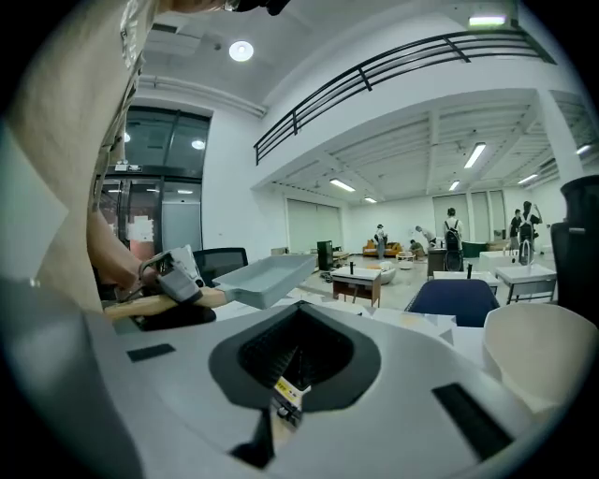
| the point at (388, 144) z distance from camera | 2045 millimetres |
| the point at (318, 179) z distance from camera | 3775 millimetres |
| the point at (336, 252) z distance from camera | 5826 millimetres |
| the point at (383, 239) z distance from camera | 4953 millimetres |
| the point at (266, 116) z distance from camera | 3306 millimetres |
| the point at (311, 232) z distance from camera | 5075 millimetres |
